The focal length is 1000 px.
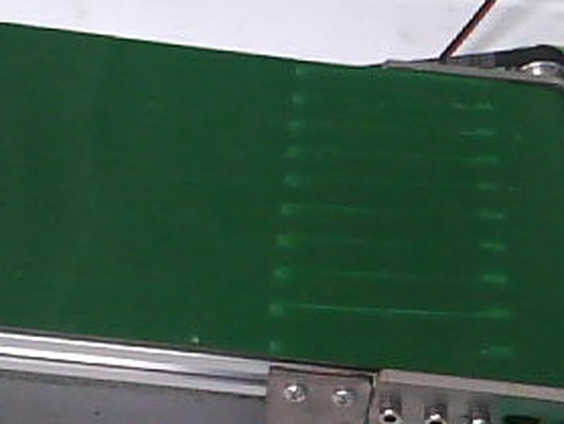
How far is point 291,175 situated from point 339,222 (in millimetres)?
27

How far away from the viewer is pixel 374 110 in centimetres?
38.8

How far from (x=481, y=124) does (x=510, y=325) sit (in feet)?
0.31

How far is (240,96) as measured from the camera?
1.271 ft

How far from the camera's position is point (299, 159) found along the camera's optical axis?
0.37m

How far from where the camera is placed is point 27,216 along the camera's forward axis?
0.34 meters

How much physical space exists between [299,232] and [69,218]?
78mm

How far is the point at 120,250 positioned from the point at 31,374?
0.162 feet

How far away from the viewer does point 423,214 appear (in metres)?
0.35

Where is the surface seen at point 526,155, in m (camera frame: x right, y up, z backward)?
(0.092, 0.021, -0.378)

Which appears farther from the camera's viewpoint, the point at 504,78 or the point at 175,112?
the point at 504,78

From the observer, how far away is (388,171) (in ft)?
1.21

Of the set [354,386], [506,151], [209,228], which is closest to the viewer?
[354,386]

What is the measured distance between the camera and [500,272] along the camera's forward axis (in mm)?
339

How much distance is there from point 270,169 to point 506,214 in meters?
0.09

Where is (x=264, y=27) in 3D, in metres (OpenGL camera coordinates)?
(-0.009, 0.097, -0.532)

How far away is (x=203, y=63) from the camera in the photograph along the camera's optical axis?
0.40 metres

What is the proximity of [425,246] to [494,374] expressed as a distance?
0.05 metres

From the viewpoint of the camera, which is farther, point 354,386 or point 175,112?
point 175,112

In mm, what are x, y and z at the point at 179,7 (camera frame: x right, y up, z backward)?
(-54, 108, -537)

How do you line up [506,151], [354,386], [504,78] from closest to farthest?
[354,386]
[506,151]
[504,78]

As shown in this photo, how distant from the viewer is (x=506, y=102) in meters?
0.40

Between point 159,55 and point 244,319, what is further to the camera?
point 159,55
